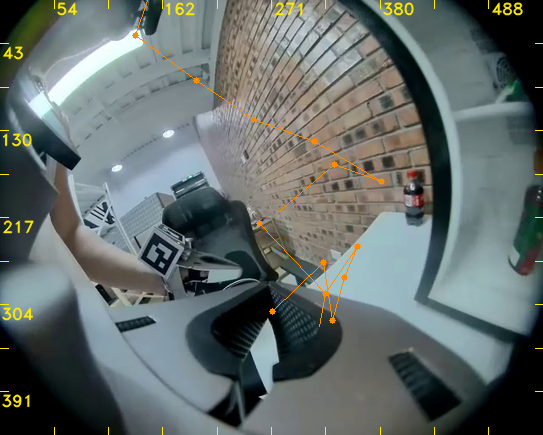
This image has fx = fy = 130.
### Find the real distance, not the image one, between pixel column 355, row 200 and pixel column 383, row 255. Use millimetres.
326 millimetres

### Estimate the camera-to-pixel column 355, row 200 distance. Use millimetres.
512 millimetres

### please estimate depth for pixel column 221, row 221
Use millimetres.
652 millimetres

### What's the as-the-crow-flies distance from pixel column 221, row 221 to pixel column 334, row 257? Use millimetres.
786 millimetres

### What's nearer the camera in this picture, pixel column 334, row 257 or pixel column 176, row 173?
Pixel column 334, row 257

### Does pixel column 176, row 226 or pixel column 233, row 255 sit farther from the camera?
Pixel column 233, row 255

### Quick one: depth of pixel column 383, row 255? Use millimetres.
252 millimetres

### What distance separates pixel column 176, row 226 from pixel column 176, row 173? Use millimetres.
4677 millimetres

